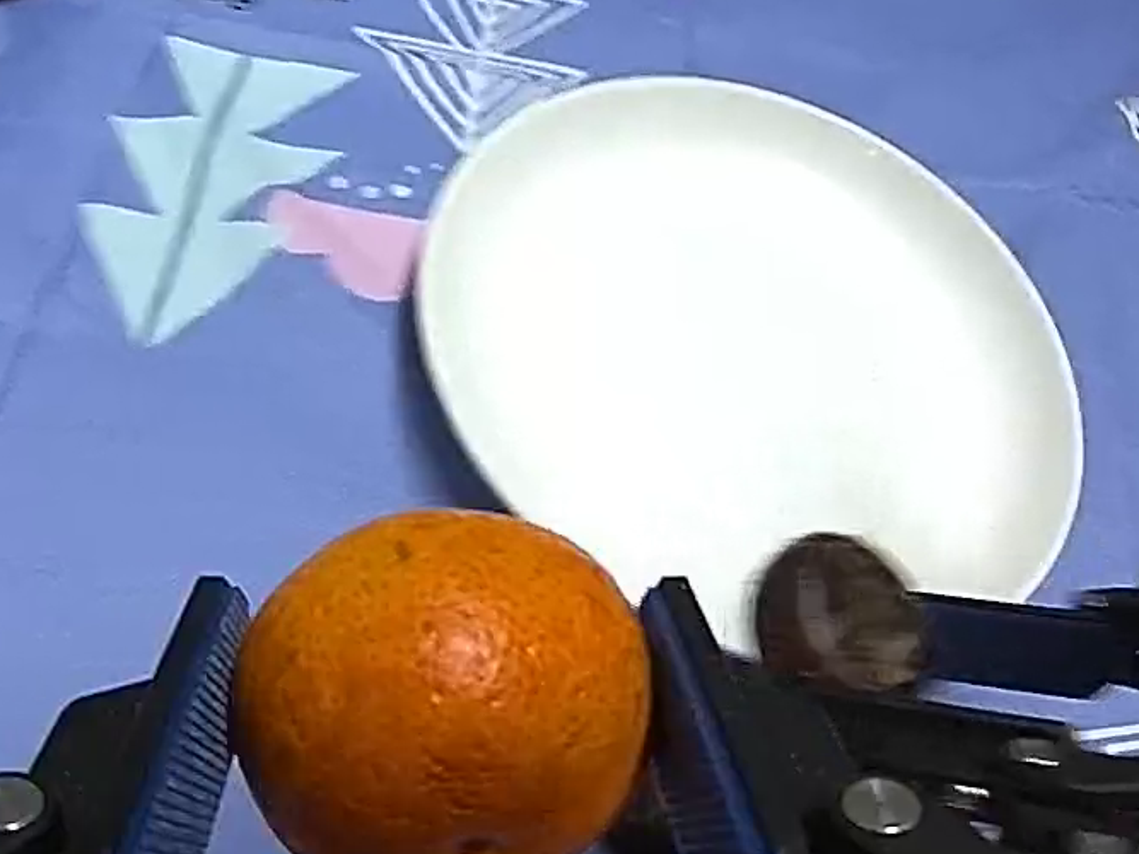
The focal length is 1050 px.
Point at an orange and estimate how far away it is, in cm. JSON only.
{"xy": [448, 684], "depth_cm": 9.3}
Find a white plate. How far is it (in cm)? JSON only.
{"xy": [704, 321], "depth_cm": 38.4}
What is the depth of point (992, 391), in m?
0.373
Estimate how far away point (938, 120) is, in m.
0.491
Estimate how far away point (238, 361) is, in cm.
35.7
